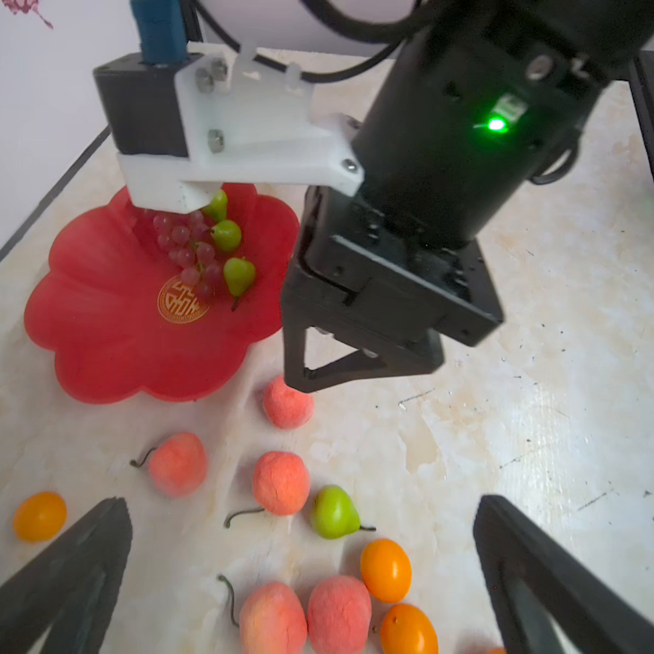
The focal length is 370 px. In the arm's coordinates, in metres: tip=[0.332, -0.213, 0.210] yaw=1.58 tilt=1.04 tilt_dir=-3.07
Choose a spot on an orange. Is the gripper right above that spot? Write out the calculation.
Orange: at (385, 562)
Going straight down, the gripper lands at: (326, 548)
Offset right in the picture ≈ 0.039 m
Offset up in the picture ≈ -0.008 m
Picture right, in the arm's axes = (cos(yaw), sin(yaw)) = (cos(1.58), sin(1.58)) = (-0.009, 1.000)
Picture up, in the arm's axes = (-sin(yaw), cos(yaw)) = (-1.000, -0.009)
Move = offset right × picture right + offset up × picture up = 0.039 × (-0.009, 1.000) + (-0.008) × (-1.000, -0.009) = (0.008, 0.039) m
Target = tip + move = (0.332, -0.213) + (0.008, 0.039) = (0.340, -0.174) m
Distance to move = √(0.008² + 0.039²) = 0.040 m
Lined up (within 0.02 m)? 0.040 ≥ 0.02, so no
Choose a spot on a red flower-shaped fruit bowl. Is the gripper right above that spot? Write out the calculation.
Red flower-shaped fruit bowl: at (127, 328)
Going straight down, the gripper lands at: (326, 548)
Offset right in the picture ≈ -0.187 m
Offset up in the picture ≈ 0.177 m
Picture right, in the arm's axes = (cos(yaw), sin(yaw)) = (cos(1.58), sin(1.58)) = (-0.009, 1.000)
Picture up, in the arm's axes = (-sin(yaw), cos(yaw)) = (-1.000, -0.009)
Move = offset right × picture right + offset up × picture up = -0.187 × (-0.009, 1.000) + 0.177 × (-1.000, -0.009) = (-0.175, -0.189) m
Target = tip + move = (0.332, -0.213) + (-0.175, -0.189) = (0.157, -0.402) m
Distance to move = √((-0.175)² + (-0.189)²) = 0.258 m
Lined up (within 0.02 m)? 0.258 ≥ 0.02, so no
